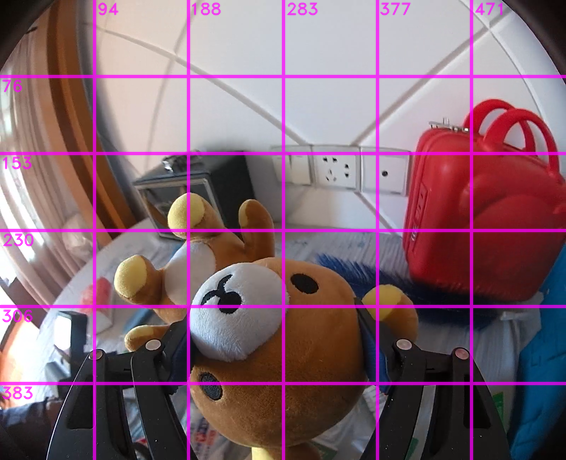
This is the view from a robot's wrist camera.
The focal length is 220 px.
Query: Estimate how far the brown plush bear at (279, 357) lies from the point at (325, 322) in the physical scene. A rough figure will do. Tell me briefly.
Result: ~1 inch
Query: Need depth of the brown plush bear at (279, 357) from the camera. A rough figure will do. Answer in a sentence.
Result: It's about 3 inches away.
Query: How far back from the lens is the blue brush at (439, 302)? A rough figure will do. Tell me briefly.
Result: About 10 inches from the camera.
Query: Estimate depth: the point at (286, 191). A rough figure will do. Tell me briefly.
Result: 17 inches, roughly.
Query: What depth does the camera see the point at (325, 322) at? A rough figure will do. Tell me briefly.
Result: 3 inches.
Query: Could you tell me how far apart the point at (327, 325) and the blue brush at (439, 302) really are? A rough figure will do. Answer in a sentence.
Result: The distance is about 10 inches.
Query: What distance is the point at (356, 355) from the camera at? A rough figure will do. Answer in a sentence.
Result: The point at (356, 355) sits about 3 inches away.
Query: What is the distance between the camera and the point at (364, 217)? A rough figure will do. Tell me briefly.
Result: Roughly 16 inches.
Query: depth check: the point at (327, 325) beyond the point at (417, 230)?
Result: No
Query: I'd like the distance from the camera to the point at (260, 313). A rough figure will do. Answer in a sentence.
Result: It's about 3 inches away.
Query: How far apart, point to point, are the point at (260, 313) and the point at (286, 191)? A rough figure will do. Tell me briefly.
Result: Straight line: 15 inches.
